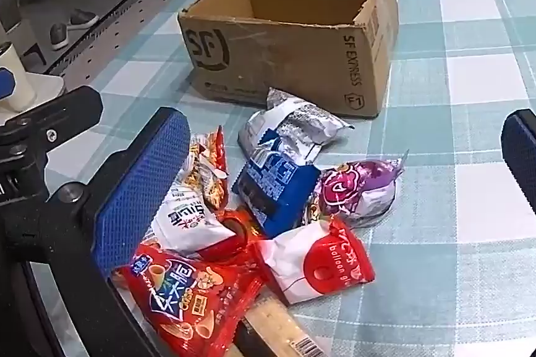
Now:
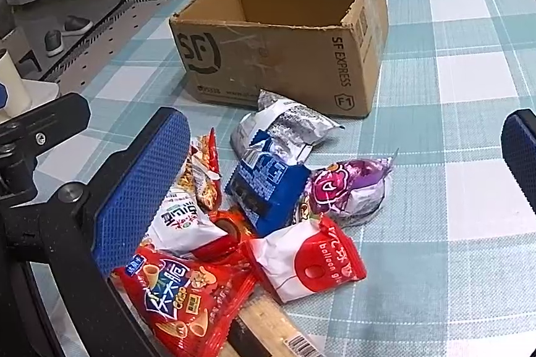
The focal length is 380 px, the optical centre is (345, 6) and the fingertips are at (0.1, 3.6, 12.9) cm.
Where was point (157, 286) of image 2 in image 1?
[163, 286]
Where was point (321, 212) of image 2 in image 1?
[331, 213]
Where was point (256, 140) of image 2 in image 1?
[264, 139]
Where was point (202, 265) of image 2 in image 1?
[209, 266]
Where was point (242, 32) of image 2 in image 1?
[251, 29]
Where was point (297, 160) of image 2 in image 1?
[305, 159]
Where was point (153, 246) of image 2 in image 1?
[158, 245]
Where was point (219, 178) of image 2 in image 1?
[226, 177]
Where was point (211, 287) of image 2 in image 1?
[218, 288]
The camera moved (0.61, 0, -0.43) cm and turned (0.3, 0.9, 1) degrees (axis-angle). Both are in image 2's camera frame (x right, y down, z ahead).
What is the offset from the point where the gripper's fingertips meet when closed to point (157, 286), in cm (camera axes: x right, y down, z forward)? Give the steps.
In image 1: (163, 286)
Lens distortion: too large to triangulate
Depth ≈ 17.0 cm
Right of the camera ≈ -12.0 cm
Down from the camera ≈ 17.8 cm
Offset = (right, down, depth) - fingertips = (-12.0, 17.8, 17.0) - (0.1, 3.6, 12.9) = (-12.1, 14.2, 4.1) cm
Between the fingers? no
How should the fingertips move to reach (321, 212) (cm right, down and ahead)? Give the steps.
In image 1: (331, 213)
Lens distortion: too large to triangulate
Depth ≈ 24.7 cm
Right of the camera ≈ -1.7 cm
Down from the camera ≈ 15.0 cm
Offset = (right, down, depth) - fingertips = (-1.7, 15.0, 24.7) - (0.1, 3.6, 12.9) = (-1.8, 11.4, 11.8) cm
Between the fingers? no
